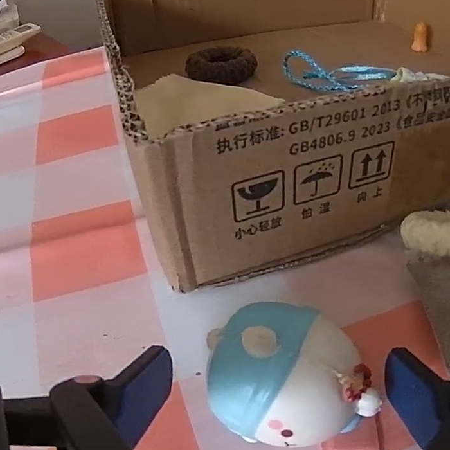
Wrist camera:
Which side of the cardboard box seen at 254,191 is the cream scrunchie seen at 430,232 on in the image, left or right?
Right

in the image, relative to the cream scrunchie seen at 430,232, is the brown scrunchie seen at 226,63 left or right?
Left

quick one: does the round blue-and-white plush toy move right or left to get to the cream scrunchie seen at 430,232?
Right

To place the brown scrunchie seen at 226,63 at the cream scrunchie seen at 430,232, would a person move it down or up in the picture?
Down

